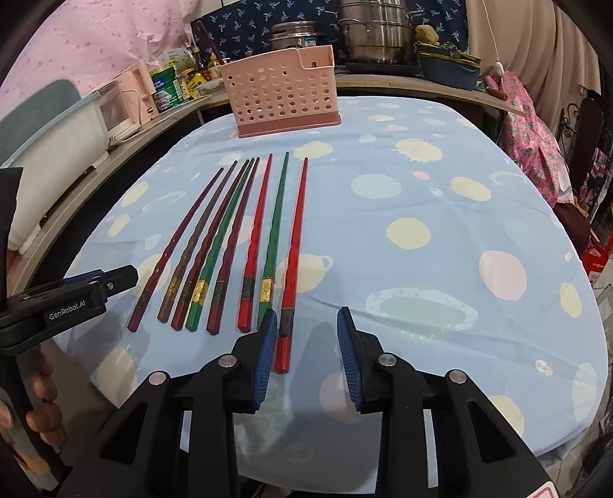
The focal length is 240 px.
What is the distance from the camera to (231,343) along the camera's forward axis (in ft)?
0.450

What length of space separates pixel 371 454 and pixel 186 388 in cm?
9.2

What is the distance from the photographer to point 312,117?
0.346m

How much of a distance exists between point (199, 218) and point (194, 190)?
0.070 m

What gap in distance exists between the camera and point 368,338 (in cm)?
9.3

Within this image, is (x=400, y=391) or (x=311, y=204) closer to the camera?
(x=400, y=391)

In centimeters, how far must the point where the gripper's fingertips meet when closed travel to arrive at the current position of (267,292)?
4.0

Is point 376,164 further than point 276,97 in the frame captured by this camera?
No

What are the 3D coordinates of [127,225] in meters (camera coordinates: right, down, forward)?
(-0.252, -0.045, 0.260)

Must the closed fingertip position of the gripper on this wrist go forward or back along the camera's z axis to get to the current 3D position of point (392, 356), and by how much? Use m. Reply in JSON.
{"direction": "back", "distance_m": 0.051}

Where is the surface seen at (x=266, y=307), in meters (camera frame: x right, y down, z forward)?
(-0.027, 0.032, 0.149)

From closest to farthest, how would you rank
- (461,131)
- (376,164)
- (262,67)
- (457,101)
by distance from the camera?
(376,164) < (262,67) < (461,131) < (457,101)

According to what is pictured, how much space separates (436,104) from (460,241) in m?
0.509

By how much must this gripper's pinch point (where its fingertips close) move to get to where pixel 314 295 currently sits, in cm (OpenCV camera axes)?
(0.3, -1.2, 2.3)

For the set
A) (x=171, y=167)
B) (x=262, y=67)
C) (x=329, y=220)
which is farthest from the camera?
(x=171, y=167)

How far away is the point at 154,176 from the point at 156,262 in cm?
26.1

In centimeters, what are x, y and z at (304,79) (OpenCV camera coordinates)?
(-0.6, -27.6, 29.3)

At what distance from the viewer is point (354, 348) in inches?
3.42

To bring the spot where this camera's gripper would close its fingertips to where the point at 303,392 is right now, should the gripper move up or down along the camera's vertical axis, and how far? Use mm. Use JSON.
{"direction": "down", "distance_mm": 35}

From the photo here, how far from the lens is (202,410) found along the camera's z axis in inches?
2.05

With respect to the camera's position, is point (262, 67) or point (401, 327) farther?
point (262, 67)

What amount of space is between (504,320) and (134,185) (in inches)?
21.78

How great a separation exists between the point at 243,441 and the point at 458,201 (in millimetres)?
251

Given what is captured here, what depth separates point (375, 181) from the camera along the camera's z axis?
22.5 cm

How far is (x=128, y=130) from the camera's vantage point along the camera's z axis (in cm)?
46.7

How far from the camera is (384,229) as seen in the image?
0.590ft

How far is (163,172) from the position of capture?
35.4cm
